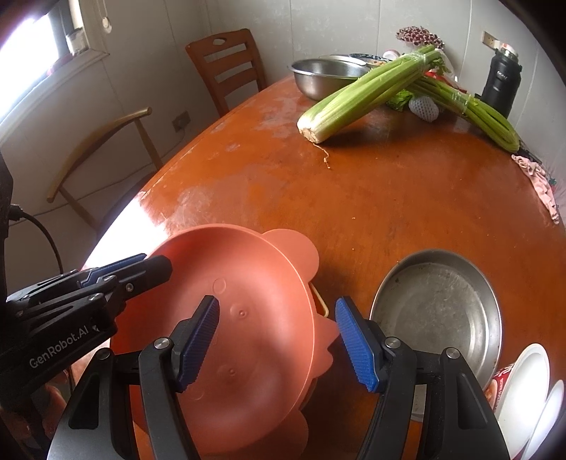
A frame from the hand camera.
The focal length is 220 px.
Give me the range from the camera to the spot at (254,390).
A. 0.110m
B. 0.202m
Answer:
A. 0.110m
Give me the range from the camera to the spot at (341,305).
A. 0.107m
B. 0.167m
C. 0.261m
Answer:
A. 0.107m
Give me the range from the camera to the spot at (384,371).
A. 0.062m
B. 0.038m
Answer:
A. 0.062m
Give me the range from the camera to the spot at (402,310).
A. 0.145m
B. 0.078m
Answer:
A. 0.145m
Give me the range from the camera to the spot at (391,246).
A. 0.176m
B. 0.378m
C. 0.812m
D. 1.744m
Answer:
A. 0.176m
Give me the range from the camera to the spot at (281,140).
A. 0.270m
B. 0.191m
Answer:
A. 0.270m
